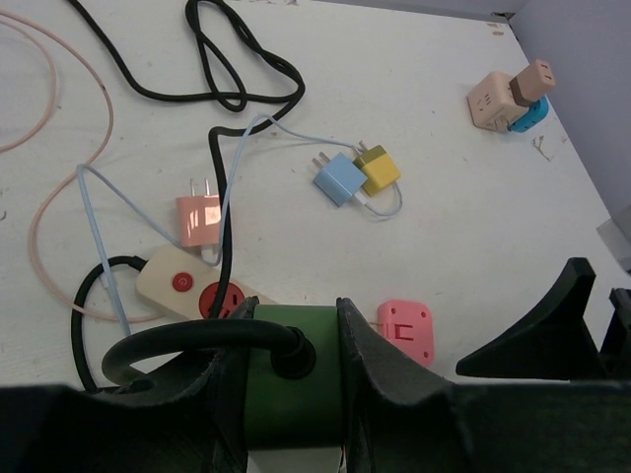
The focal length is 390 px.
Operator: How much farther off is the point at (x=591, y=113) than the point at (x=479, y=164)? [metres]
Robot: Estimated 0.131 m.
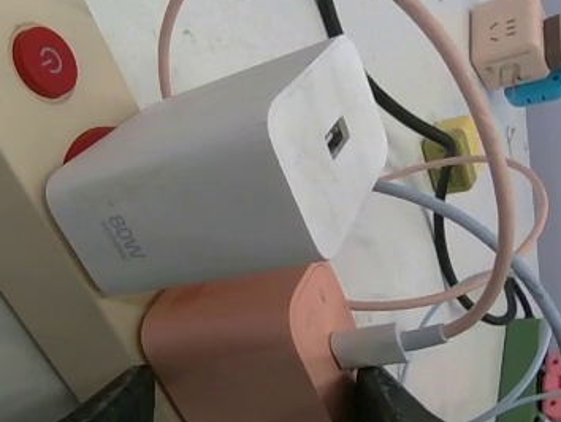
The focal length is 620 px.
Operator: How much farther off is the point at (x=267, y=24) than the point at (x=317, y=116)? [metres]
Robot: Estimated 0.161 m.
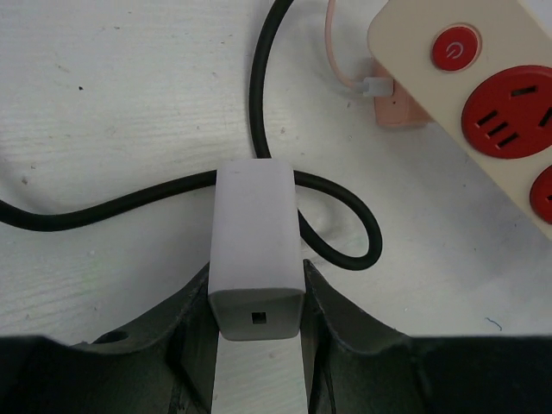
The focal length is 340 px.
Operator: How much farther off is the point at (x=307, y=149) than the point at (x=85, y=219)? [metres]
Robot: Estimated 0.043 m.
